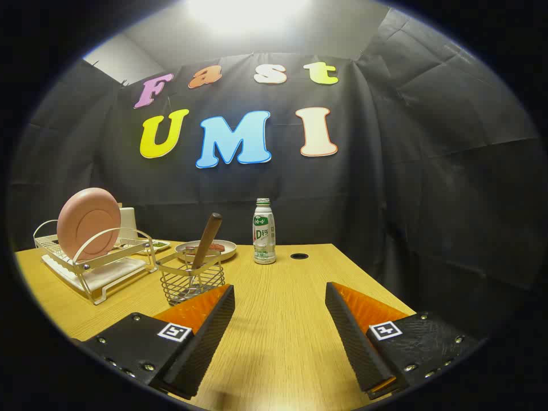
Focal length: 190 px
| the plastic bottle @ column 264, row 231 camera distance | 19 inches |
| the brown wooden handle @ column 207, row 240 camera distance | 8 inches |
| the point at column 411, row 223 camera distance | 23 inches |
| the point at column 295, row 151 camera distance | 30 inches |
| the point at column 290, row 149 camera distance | 30 inches |
